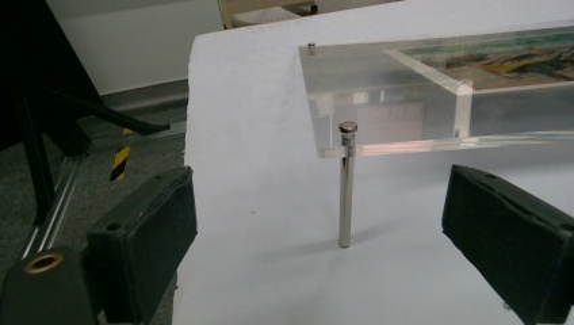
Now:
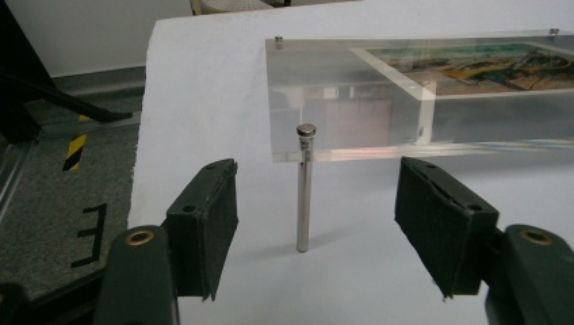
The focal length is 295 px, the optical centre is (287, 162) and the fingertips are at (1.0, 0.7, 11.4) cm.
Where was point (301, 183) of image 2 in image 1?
[343, 178]
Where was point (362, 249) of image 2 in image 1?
[404, 245]
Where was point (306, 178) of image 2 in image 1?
[348, 173]
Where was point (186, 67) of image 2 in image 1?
[224, 77]
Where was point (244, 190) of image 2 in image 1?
[284, 189]
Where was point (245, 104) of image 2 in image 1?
[282, 109]
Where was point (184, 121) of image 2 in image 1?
[226, 127]
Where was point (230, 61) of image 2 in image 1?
[266, 69]
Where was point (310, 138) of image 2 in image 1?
[352, 134]
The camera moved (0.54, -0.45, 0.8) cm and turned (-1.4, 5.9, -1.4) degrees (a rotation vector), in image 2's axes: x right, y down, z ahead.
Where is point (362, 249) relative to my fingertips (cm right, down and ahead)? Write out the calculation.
In image 1: (404, 245)
Lens distortion: small
Without the rotation = (404, 245) rotated by (1.4, -5.9, 1.4) degrees = (368, 237)
Shift in y = 237 - 249 = -12 px
Pixels from centre = 237 - 162 = 75 px
Depth = (focal length × move down - pixels from centre × move ahead) / shift = (295 × (-0.45) - 75 × 0.8) / (-12) = (-132.75 - 60) / (-12) = -192.75 / (-12) = 16.1 cm
Right of the camera = (x - centre x) × depth / focal length = (362 - 287) × 16.1 / 295 = 4.1 cm
Down from the camera = (y - centre y) × depth / focal length = (249 - 162) × 16.1 / 295 = 4.7 cm
Offset = (right, down, depth) - fingertips = (4.1, 4.7, 16.1) - (1.0, 0.7, 11.4) = (3.1, 4.0, 4.7) cm
Would closing now pinch that exact spot? no
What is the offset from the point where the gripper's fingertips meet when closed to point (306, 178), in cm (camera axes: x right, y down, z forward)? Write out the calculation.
In image 1: (348, 173)
Lens distortion: small
Without the rotation = (348, 173) rotated by (1.4, -5.9, 1.4) degrees = (317, 167)
Shift in x = 317 - 306 = 11 px
Pixels from centre = 317 - 287 = 30 px
Depth = (focal length × move right - pixels from centre × move ahead) / shift = (295 × 0.54 - 30 × 0.8) / 11 = (159.3 - 24) / 11 = 135.3 / 11 = 12.3 cm
Right of the camera = (x - centre x) × depth / focal length = (306 - 287) × 12.3 / 295 = 0.8 cm
Down from the camera = (y - centre y) × depth / focal length = (178 - 162) × 12.3 / 295 = 0.7 cm
Offset = (right, down, depth) - fingertips = (0.8, 0.7, 12.3) - (1.0, 0.7, 11.4) = (-0.2, 0.0, 0.9) cm
Would closing now pinch that exact spot? maybe
